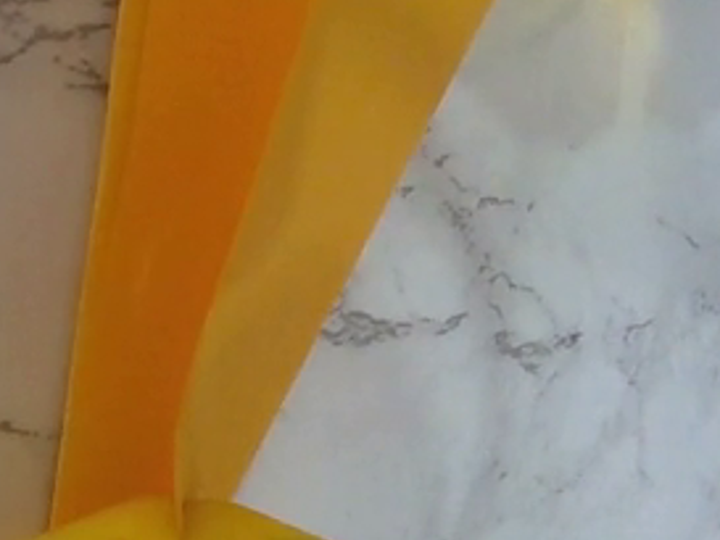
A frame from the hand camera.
(1) How do the spot at x=204, y=359 and the spot at x=689, y=67 compare, which is closer to the camera?
Solution: The spot at x=204, y=359.
(2) which is nearer, the spot at x=312, y=314 or the spot at x=465, y=525
Solution: The spot at x=312, y=314.
(3) i need the depth for the spot at x=375, y=54
No need to be exact.
Solution: 0.11 m.
